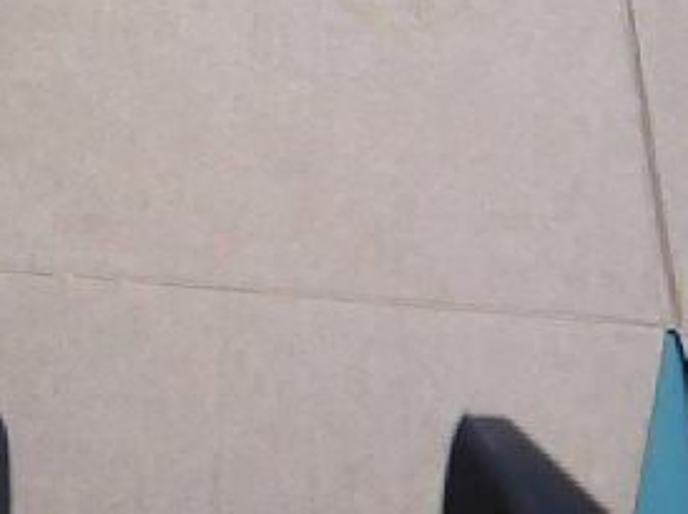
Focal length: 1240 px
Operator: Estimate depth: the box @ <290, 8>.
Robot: 34.3 cm
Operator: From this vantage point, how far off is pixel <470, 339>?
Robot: 30.4 cm
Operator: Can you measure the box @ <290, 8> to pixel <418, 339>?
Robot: 10.3 cm
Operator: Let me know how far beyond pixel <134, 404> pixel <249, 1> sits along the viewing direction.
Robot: 6.1 cm
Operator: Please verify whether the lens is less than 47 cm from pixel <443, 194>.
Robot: yes
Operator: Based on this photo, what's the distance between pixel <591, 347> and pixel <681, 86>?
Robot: 8.3 cm
